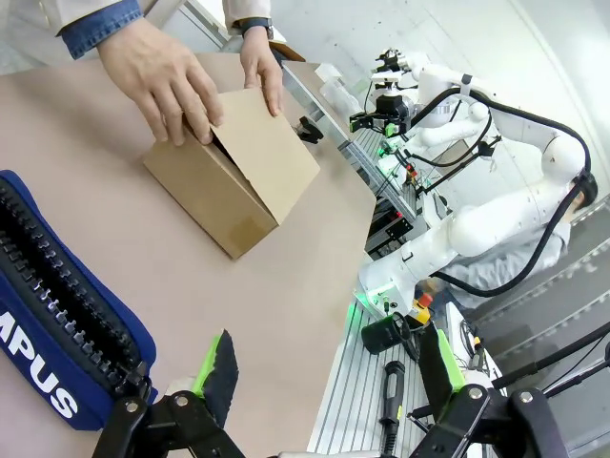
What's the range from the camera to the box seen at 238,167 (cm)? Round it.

Roughly 39 cm

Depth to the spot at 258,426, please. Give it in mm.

Roughly 334 mm

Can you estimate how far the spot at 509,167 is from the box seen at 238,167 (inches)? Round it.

Roughly 135 in

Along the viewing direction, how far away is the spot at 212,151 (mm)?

Roughly 380 mm

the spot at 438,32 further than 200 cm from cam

Yep

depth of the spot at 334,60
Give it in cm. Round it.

Roughly 294 cm

